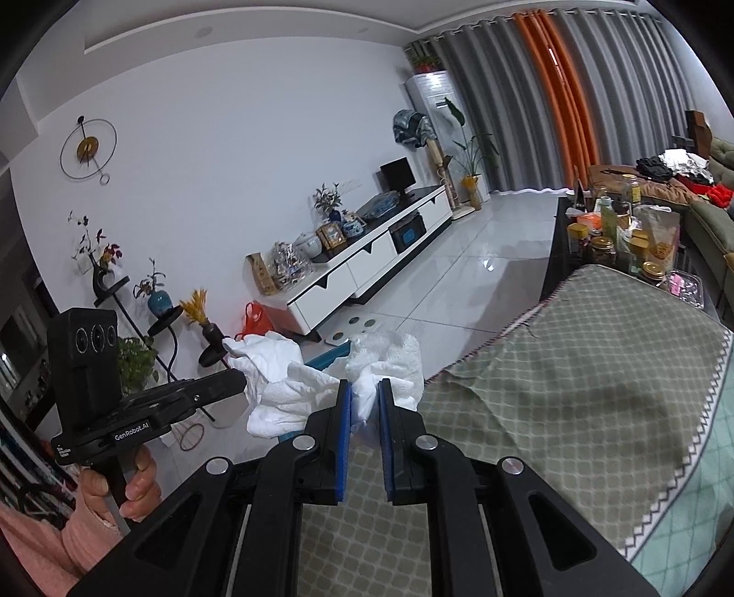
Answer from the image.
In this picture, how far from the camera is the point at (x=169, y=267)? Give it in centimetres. Roughly 132 centimeters.
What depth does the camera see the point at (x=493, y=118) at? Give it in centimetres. Roughly 244 centimeters.
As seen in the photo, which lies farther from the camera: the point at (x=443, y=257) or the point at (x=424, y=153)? The point at (x=424, y=153).
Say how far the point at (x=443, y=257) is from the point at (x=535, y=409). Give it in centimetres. Roughly 208 centimeters.
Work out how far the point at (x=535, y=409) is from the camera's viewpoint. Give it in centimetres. Roughly 17 centimeters.
